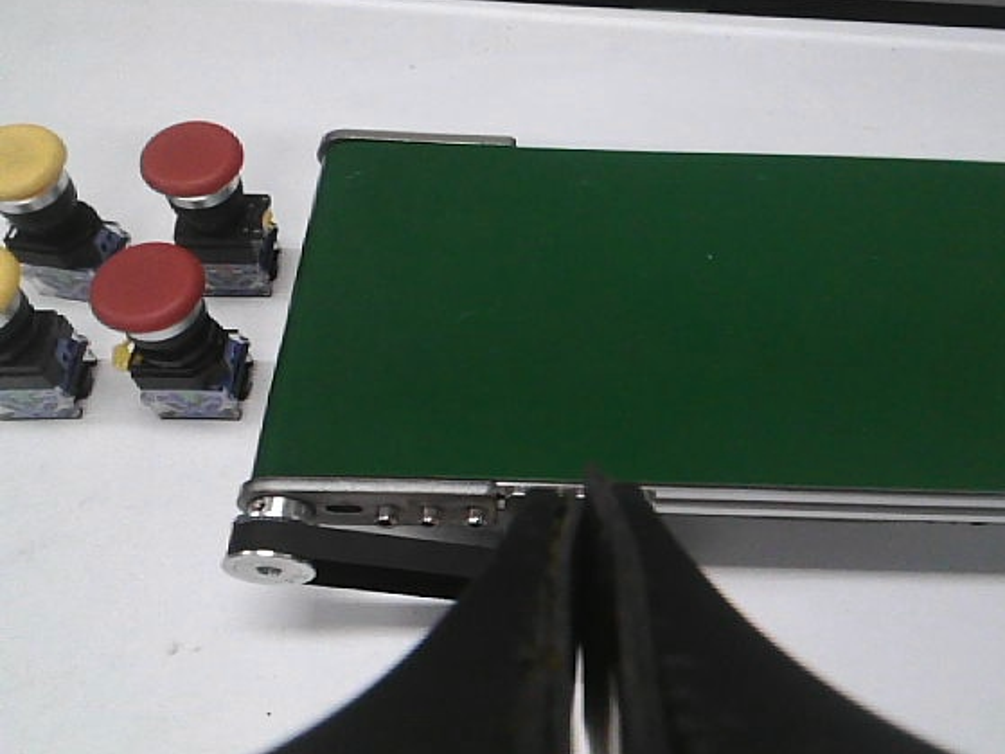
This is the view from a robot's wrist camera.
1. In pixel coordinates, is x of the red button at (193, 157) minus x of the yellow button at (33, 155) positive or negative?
positive
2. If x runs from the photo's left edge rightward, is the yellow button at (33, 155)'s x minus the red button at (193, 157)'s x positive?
no
